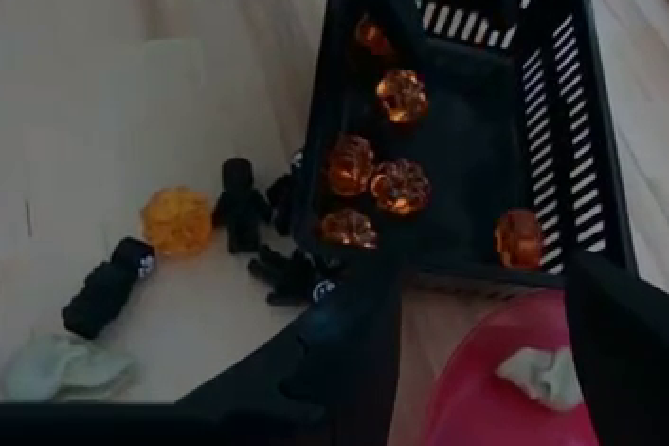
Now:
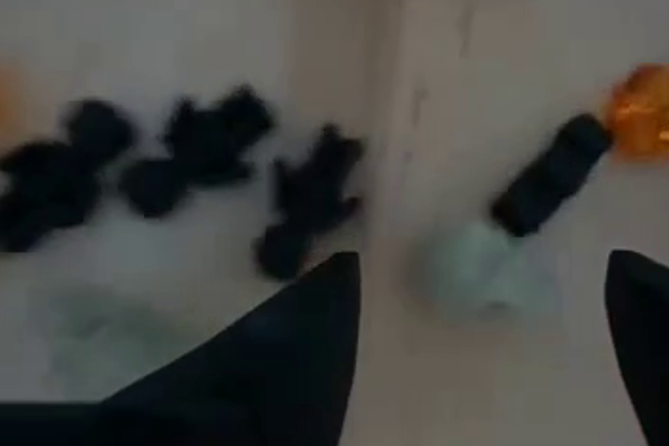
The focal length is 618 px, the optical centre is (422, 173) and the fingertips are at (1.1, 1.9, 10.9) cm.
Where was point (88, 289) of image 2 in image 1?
out of view
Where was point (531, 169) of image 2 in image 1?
[86, 287]
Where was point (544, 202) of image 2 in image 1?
[108, 307]
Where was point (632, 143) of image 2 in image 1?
[167, 244]
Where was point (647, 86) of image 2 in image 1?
[160, 204]
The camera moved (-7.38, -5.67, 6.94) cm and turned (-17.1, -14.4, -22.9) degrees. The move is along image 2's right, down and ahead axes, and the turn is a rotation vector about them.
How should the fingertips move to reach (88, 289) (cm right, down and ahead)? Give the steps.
In image 1: out of view, so can't triangulate
Depth by eye ~ 12.6 cm
Right of the camera = (x - centre x) * depth / focal length = (88 - 422) * 12.6 / 618 = -6.8 cm
Down from the camera = (y - centre y) * depth / focal length = (289 - 173) * 12.6 / 618 = 2.4 cm
From the fingertips = (right, down, depth) - fingertips = (-6.8, 2.4, 12.6) - (1.1, 1.9, 10.9) = (-7.9, 0.5, 1.7) cm
Between the fingers? no
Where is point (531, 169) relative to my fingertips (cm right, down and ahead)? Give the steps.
In image 1: (86, 287)
Lens distortion: small
With the camera's turn undone = (86, 287) rotated by (17.1, 14.4, 22.9) degrees = (279, 3)
Parallax in x = 279 - 531 = -252 px
Pixels from centre = 279 - 422 = -143 px
Depth = (focal length * move right - pixels from centre * move ahead) / parallax = (618 * (-7.38) - (-143) * 6.94) / (-252) = (-4560.84 - (-992.42)) / (-252) = -3568.42 / (-252) = 14.2 cm
Right of the camera = (x - centre x) * depth / focal length = (531 - 422) * 14.2 / 618 = 2.5 cm
Down from the camera = (y - centre y) * depth / focal length = (169 - 173) * 14.2 / 618 = -0.1 cm
From the fingertips = (right, down, depth) - fingertips = (2.5, -0.1, 14.2) - (1.1, 1.9, 10.9) = (1.4, -2.0, 3.3) cm
Between the fingers? no
